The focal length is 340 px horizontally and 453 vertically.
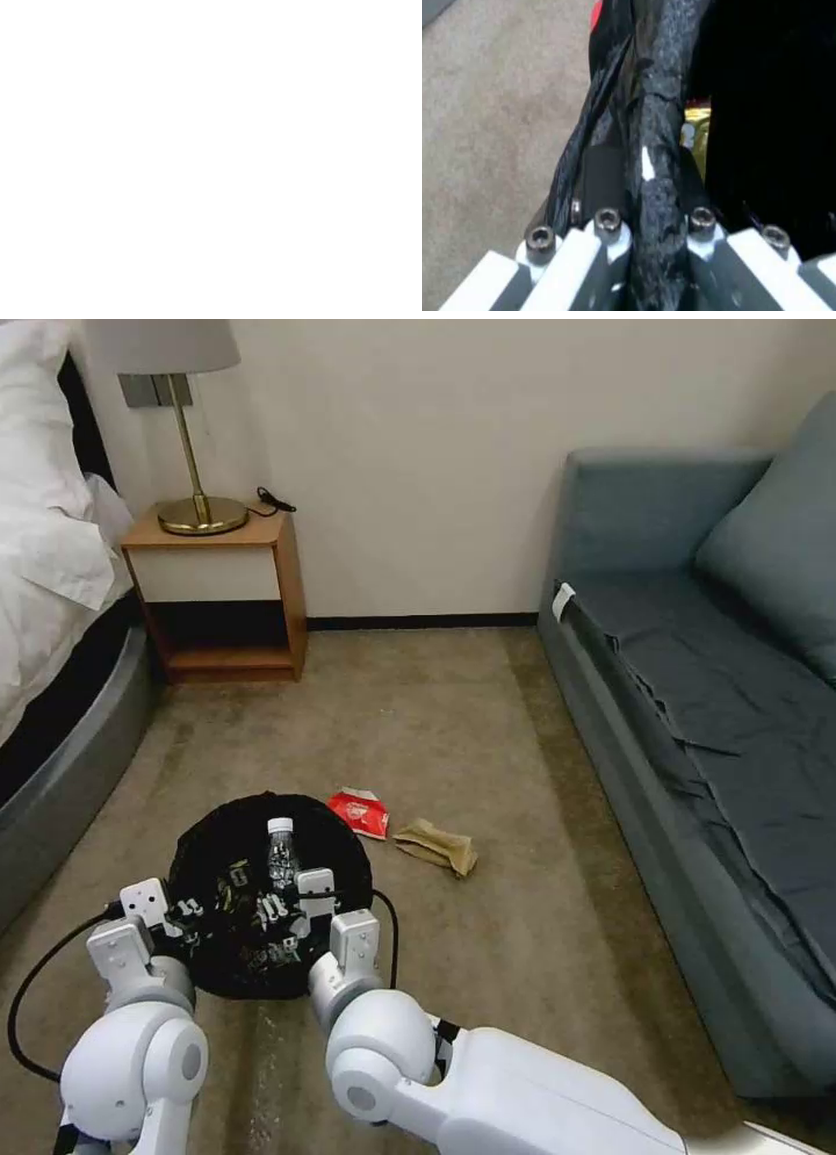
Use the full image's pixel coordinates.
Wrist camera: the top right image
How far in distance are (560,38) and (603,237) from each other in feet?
1.895

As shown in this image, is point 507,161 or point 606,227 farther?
point 507,161

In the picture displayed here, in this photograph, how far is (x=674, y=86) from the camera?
0.105m

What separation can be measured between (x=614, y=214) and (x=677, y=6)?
55 mm

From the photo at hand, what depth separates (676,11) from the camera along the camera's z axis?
0.109m

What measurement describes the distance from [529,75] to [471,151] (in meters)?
0.147

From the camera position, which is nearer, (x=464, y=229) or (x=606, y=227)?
(x=606, y=227)

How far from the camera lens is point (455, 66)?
551 millimetres

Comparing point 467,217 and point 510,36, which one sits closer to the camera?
point 467,217

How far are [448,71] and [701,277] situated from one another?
571mm

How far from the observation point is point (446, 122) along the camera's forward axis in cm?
49.9

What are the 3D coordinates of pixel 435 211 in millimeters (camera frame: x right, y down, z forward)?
(-262, 57, 436)

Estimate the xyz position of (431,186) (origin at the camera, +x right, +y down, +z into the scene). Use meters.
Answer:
(-0.277, 0.033, 0.451)

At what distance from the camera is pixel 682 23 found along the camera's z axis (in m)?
0.109

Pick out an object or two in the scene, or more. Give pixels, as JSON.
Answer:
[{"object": "yellow-brown wrapper", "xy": [696, 129]}]

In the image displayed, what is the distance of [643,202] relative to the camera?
0.095 metres

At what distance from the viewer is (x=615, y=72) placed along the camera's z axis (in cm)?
14.5

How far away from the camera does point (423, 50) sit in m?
0.553
